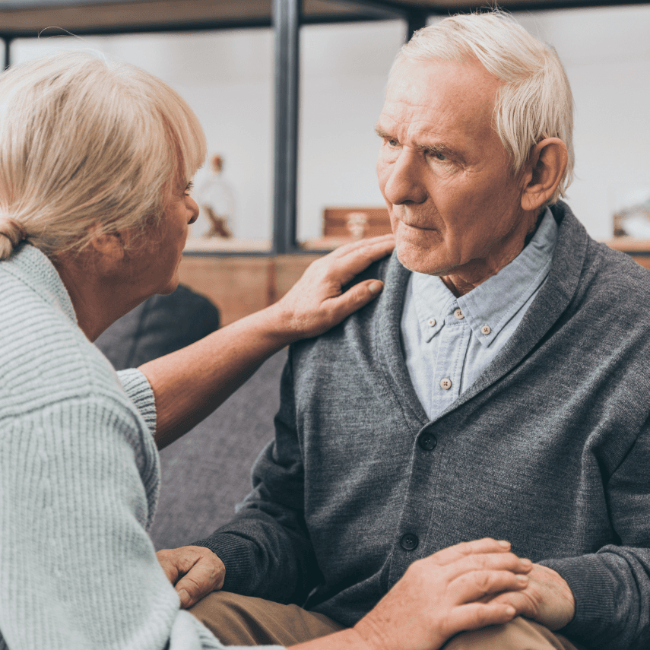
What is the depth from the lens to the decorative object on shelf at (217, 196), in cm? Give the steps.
Edges: (214, 154), (228, 238)
Actual size parallel to the image plane ≈ 24.6 cm
Apparent size = √((228 − 214)² + (238 − 154)²) = 85 px
Focal length ≈ 980 px
Distance from the camera = focal length × actual size ÷ apparent size = 980 × 24.6 ÷ 85 = 283.6 cm
